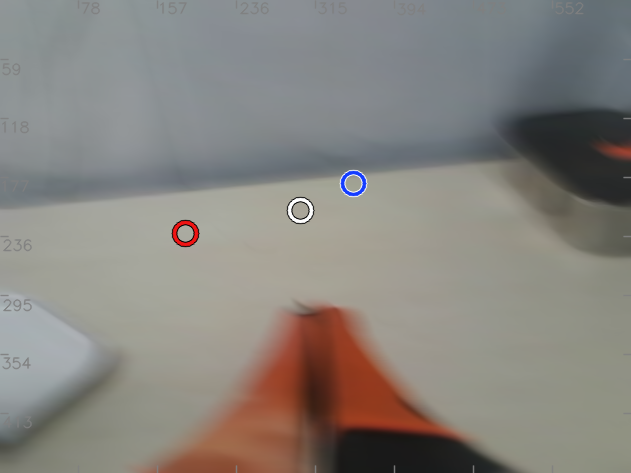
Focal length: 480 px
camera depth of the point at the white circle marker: 61.0 cm
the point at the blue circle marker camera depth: 66.4 cm
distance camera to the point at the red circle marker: 58.9 cm
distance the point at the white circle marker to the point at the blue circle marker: 9.7 cm
